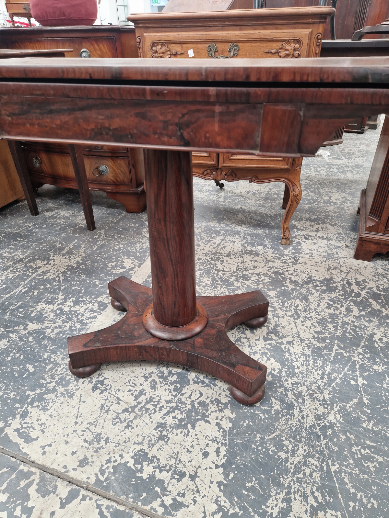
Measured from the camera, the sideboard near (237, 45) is 5.1ft away.
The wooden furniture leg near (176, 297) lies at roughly 3.9ft from the camera.
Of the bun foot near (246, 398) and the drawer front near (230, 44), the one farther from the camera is the drawer front.
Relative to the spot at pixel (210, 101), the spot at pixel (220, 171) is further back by 3.7ft.
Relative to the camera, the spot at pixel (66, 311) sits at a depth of 4.8ft.
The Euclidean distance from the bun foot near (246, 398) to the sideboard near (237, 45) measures 4.0ft.
